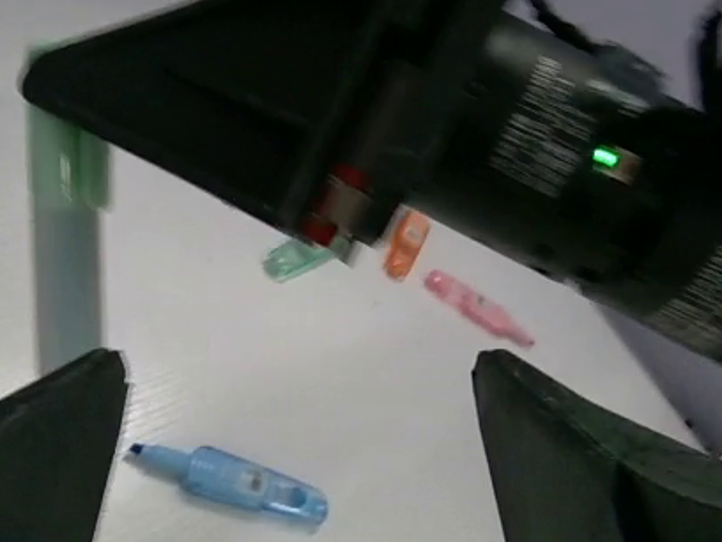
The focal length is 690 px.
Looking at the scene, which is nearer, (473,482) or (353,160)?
(353,160)

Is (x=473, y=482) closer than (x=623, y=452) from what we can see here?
No

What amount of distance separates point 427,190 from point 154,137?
6.7cm

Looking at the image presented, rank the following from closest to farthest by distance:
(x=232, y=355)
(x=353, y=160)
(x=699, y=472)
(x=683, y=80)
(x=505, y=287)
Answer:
(x=699, y=472) < (x=353, y=160) < (x=232, y=355) < (x=505, y=287) < (x=683, y=80)

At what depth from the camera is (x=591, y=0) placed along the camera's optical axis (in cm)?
75.7

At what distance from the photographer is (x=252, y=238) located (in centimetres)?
49.8

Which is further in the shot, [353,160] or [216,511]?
[216,511]

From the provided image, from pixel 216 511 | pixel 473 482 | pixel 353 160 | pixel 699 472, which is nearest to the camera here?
pixel 699 472

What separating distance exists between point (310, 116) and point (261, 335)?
0.304 m

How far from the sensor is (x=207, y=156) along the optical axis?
16.3 centimetres

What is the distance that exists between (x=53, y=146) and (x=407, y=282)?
42.2cm

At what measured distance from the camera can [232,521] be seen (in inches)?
14.20

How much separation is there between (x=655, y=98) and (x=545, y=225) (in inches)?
1.62

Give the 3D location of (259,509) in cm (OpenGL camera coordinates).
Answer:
(-5.5, -12.8, -36.7)

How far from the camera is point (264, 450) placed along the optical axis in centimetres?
39.8

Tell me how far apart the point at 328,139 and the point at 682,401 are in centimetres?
73.0

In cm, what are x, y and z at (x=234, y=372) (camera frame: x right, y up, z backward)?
(-7.8, -6.2, -41.9)

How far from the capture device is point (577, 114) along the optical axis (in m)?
0.164

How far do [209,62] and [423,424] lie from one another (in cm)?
37.0

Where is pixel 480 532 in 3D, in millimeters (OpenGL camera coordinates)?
(79, -174, -460)

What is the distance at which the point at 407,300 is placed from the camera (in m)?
0.563

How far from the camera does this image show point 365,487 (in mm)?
426

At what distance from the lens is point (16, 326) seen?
1.156 feet
